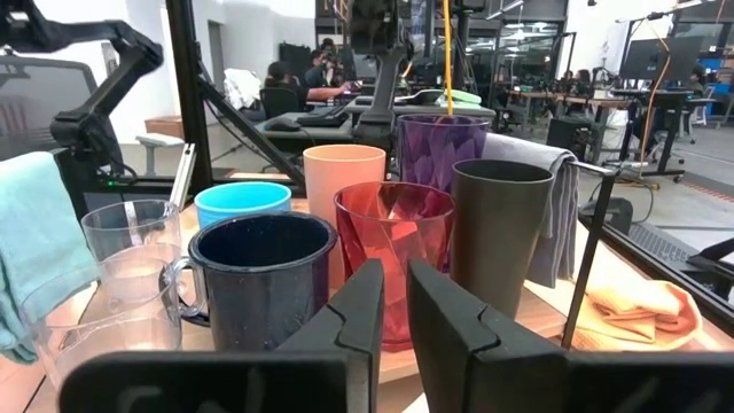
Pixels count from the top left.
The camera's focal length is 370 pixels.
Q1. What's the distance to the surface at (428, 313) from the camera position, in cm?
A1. 8.2 cm

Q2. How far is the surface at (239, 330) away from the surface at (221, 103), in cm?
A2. 57.5 cm

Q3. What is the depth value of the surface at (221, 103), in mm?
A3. 709 mm

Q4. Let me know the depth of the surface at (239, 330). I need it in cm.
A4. 24.5 cm

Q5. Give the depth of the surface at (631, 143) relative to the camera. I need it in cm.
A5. 381.1 cm

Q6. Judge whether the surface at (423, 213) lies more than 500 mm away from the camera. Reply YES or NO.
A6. NO

